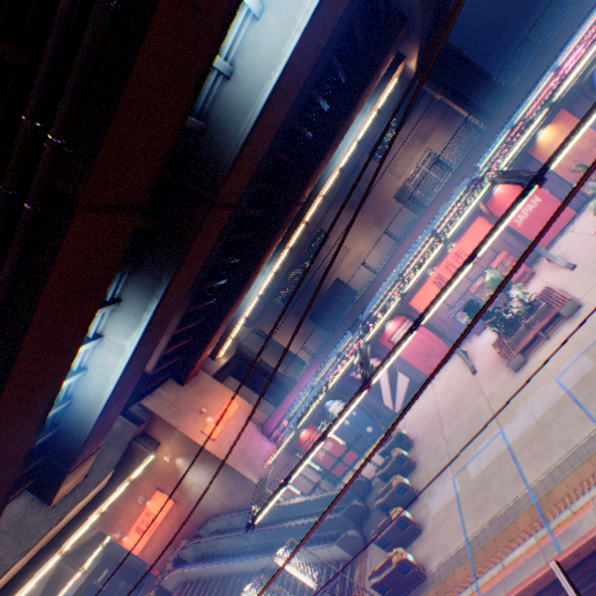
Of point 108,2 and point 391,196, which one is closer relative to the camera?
point 108,2

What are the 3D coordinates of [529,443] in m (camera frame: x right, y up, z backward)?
(8.37, -5.24, -12.58)

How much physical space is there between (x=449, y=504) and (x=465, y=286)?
12729 mm

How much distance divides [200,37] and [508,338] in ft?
54.4

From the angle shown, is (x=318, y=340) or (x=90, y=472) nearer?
(x=90, y=472)

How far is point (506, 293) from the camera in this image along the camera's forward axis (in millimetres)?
15955

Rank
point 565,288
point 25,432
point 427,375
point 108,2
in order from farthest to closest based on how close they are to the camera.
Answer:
point 427,375 → point 565,288 → point 25,432 → point 108,2

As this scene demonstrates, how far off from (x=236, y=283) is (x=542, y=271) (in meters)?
18.6

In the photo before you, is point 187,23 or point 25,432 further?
point 25,432

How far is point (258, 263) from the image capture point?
80.4ft

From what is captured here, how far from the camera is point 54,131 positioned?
6.69 meters

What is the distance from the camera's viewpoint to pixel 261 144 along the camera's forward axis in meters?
12.9

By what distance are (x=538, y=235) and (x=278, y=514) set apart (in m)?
26.4

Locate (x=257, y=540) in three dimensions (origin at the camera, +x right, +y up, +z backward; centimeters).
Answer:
(-238, -1479, -2256)

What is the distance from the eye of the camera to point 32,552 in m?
16.9

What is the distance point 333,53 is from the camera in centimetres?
1748

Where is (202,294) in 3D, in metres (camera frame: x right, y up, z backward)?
(-5.97, 0.20, -24.01)

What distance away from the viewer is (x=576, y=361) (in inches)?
509

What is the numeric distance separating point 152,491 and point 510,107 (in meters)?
33.5

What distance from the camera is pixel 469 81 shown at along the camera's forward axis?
2717cm

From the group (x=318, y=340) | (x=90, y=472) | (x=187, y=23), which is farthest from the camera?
(x=318, y=340)

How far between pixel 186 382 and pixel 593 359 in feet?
81.9

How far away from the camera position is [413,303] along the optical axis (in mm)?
23069
